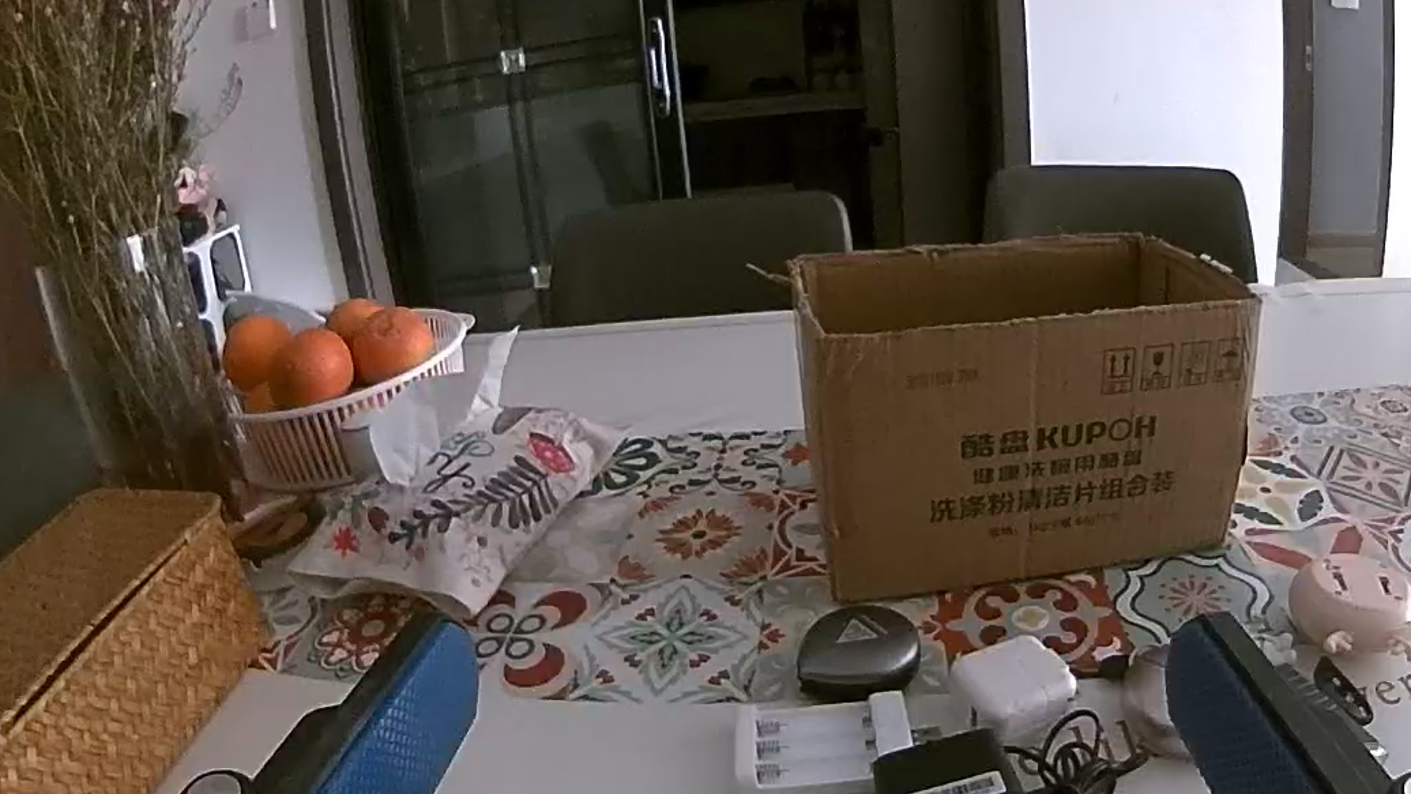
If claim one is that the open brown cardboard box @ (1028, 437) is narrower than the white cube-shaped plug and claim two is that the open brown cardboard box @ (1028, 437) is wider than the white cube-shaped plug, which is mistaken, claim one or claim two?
claim one
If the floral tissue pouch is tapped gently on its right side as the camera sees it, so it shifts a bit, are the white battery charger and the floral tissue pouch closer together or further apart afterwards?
further apart
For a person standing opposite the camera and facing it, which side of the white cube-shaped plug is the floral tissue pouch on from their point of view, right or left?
right
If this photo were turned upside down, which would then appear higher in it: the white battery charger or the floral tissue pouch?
the white battery charger
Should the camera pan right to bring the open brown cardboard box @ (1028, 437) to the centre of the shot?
yes
